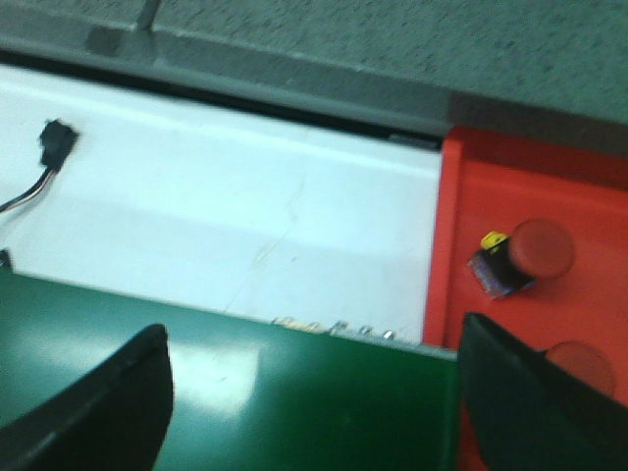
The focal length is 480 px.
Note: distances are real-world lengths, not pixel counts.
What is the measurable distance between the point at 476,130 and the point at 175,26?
0.219 meters

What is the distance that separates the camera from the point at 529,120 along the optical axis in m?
0.318

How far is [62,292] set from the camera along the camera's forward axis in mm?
274

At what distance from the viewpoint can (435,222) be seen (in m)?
0.344

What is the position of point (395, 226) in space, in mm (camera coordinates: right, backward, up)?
(65, -372, -2)

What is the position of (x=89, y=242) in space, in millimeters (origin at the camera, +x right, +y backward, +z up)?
(-162, -356, -14)

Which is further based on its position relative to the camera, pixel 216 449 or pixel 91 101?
pixel 91 101

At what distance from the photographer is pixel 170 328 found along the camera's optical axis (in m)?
0.271

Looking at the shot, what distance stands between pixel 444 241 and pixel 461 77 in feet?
0.359

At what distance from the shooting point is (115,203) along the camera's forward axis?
1.211 ft

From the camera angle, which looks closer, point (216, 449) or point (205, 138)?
point (216, 449)

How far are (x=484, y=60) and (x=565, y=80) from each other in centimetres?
5.2

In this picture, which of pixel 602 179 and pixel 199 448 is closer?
pixel 199 448

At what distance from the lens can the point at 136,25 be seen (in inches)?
12.40

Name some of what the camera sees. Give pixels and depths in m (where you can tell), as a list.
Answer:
- red tray (530, 216)
- cable (49, 147)
- white table (245, 216): 0.370 m

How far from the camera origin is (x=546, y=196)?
384mm

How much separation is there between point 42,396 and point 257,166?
21.2 cm

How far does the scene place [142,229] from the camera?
14.26 inches
